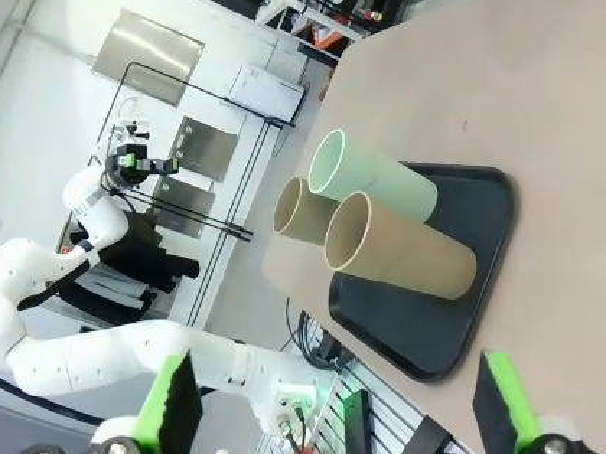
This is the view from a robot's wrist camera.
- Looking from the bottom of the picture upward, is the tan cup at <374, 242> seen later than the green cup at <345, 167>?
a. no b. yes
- a.
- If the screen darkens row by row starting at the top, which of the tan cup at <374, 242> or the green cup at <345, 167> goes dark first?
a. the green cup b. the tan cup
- a.
